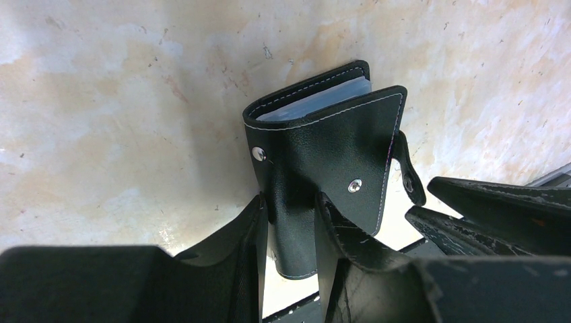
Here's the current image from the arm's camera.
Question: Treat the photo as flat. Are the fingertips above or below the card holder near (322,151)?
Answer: Below

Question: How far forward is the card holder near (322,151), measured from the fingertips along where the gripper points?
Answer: Approx. 0.7 cm

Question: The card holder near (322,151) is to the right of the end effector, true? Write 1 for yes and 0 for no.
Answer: 1

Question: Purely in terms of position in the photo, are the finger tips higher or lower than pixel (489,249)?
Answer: Higher

